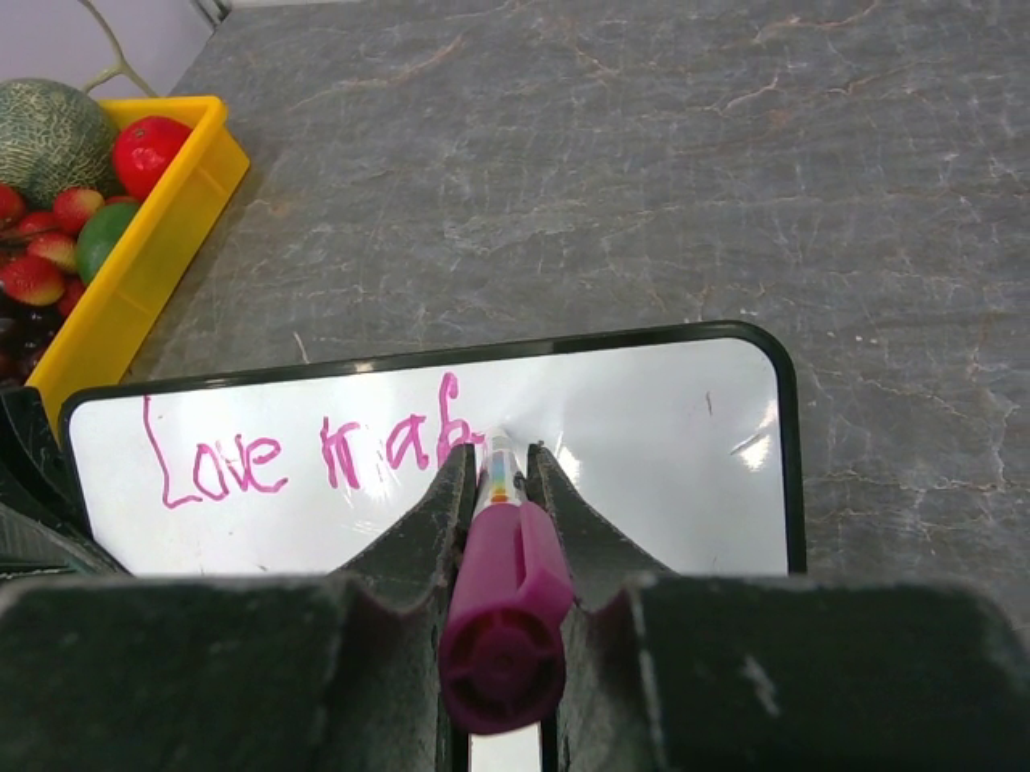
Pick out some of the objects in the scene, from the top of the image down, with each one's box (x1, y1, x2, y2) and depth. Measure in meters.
- green melon: [0, 79, 119, 209], 0.512 m
- yellow plastic basket: [27, 96, 249, 428], 0.461 m
- red tomato: [113, 116, 192, 201], 0.508 m
- small red fruit: [53, 188, 105, 236], 0.501 m
- small red fruit: [14, 211, 58, 236], 0.510 m
- small red fruit: [26, 232, 77, 273], 0.493 m
- small red fruit: [56, 278, 85, 317], 0.490 m
- white whiteboard: [66, 338, 789, 576], 0.207 m

